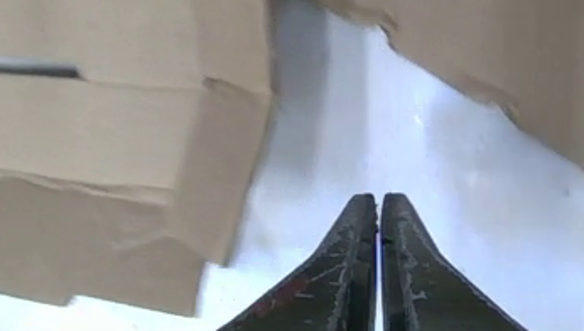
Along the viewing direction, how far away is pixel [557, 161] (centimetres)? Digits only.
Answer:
16.4
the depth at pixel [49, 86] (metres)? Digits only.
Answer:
0.216
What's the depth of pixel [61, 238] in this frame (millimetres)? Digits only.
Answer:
224
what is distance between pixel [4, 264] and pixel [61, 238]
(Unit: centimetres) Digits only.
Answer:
2.1
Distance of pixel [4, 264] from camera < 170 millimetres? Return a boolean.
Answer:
false
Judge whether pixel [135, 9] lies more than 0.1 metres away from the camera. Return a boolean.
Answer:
true
